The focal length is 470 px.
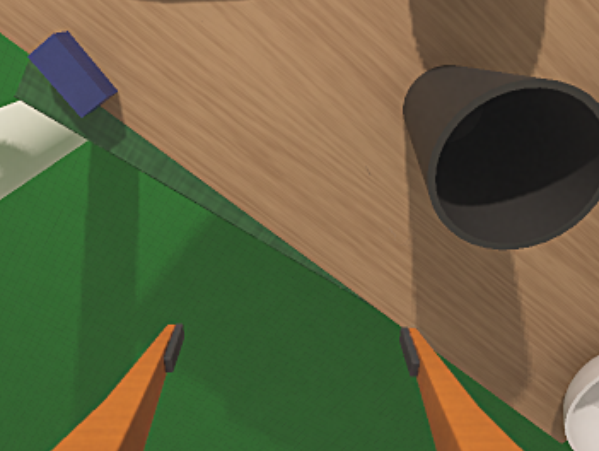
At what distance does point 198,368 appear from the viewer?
1184 millimetres

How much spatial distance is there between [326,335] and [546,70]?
0.94 m

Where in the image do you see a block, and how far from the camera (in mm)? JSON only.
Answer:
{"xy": [72, 72], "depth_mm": 246}

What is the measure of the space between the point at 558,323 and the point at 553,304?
17mm

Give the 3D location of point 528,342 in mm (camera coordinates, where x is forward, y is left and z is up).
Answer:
(346, -164, -83)

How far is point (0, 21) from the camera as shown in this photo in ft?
0.82

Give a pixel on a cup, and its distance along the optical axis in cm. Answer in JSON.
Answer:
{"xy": [507, 152], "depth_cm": 23.4}

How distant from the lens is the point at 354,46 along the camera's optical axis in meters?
0.25

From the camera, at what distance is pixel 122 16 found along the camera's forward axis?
247mm

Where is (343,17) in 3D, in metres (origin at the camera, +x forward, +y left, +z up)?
(0.247, -0.024, 0.113)

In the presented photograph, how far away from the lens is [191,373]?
46.93 inches

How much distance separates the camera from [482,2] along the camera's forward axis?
0.24m

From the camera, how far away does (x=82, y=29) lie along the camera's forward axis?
0.25m

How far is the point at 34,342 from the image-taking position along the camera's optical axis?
3.795 feet
